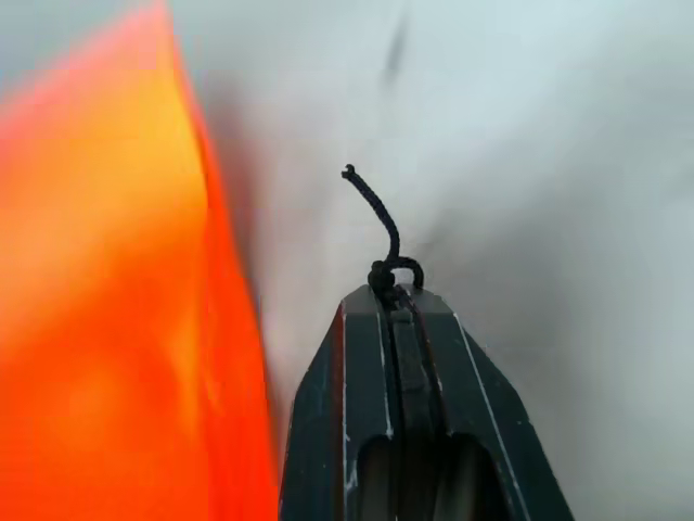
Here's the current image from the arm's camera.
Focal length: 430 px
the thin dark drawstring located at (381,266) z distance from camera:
97 millimetres.
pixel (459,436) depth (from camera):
56 millimetres.
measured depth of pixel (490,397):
61 millimetres.
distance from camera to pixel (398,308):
81 millimetres.
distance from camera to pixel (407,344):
70 millimetres.
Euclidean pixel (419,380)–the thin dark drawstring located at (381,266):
37 millimetres.
